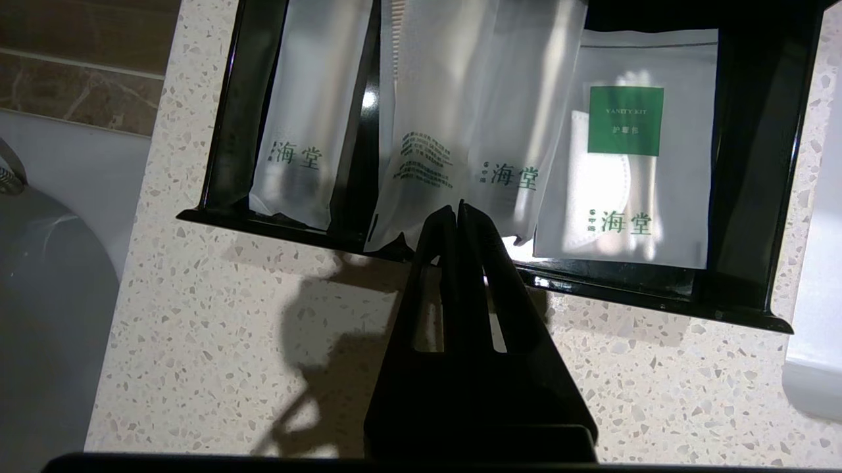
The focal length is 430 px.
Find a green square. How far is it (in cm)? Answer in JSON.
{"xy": [627, 107], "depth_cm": 17.2}
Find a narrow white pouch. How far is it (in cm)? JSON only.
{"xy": [325, 23], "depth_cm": 18.0}
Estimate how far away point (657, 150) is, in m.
0.171
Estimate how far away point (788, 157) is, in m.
0.143
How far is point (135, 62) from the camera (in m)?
0.491
